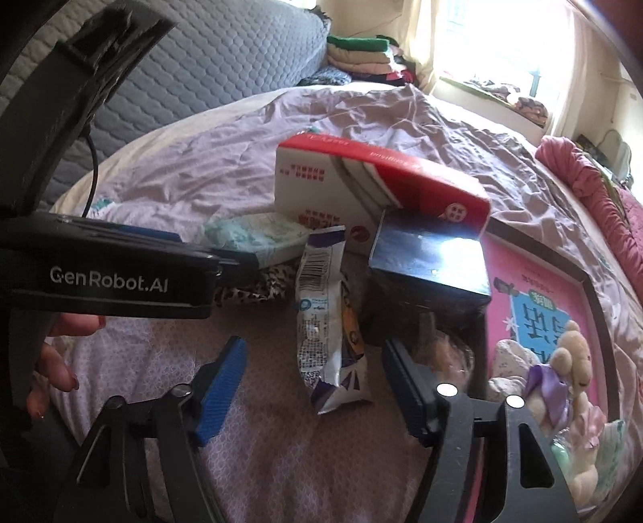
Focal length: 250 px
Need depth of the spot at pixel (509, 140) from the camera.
507 millimeters
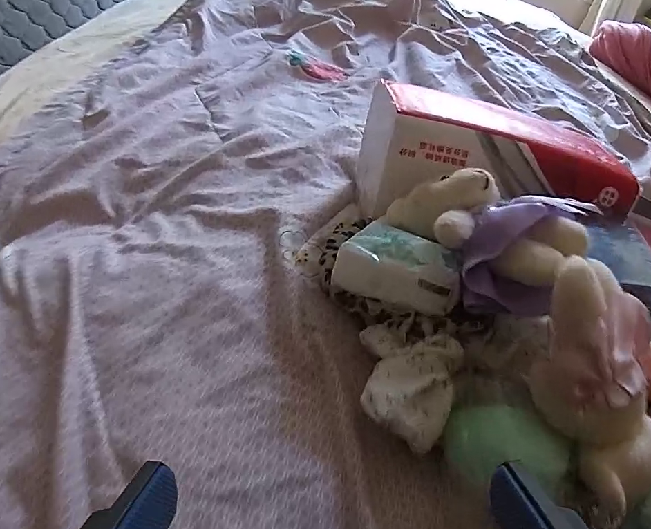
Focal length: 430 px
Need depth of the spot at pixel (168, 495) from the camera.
99 millimeters
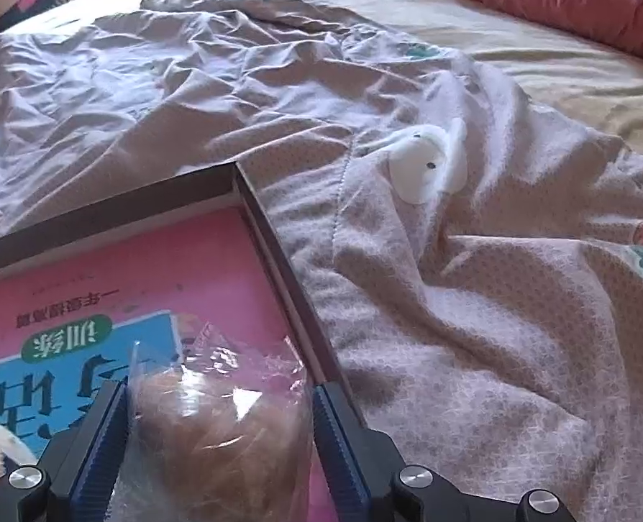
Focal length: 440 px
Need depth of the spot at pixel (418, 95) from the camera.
336 millimeters
